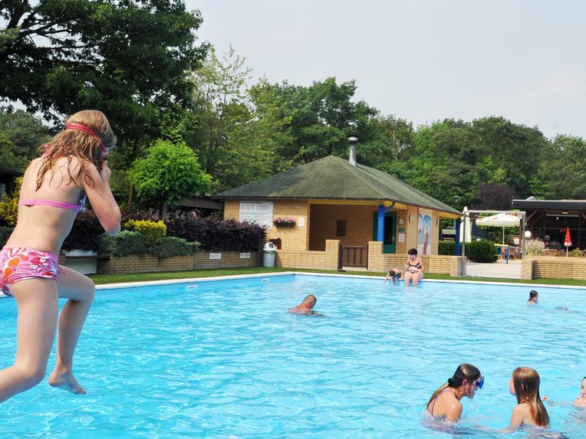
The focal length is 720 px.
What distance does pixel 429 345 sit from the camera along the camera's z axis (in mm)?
12609

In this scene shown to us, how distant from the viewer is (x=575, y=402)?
8043 mm

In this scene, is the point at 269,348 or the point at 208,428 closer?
the point at 208,428

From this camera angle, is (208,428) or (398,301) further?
(398,301)

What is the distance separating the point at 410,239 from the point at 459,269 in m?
9.64

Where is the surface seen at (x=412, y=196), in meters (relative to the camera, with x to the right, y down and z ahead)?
(6.65, -1.26, 39.80)

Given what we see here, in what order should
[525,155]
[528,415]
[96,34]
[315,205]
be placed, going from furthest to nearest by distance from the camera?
[525,155], [315,205], [96,34], [528,415]

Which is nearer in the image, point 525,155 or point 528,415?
point 528,415

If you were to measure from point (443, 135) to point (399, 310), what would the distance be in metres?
57.6

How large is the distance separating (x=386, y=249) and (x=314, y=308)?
18735 millimetres

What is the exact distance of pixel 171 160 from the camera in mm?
25758

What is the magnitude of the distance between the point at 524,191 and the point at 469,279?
50185mm

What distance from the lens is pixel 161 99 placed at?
28.5 metres

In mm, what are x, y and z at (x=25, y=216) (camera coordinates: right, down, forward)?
(-1354, -13, 3729)

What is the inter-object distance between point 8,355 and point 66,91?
1708 cm

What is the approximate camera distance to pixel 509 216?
41529 millimetres

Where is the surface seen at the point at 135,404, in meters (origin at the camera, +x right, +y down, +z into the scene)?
(-1.76, 2.08, 8.14)

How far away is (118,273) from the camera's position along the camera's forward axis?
22630mm

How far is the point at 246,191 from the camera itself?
115 feet

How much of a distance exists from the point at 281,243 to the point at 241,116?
14.4 meters

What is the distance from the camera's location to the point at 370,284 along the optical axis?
80.1ft

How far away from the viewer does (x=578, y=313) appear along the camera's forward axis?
17.9 m

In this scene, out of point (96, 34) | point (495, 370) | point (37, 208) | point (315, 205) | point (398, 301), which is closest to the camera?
point (37, 208)
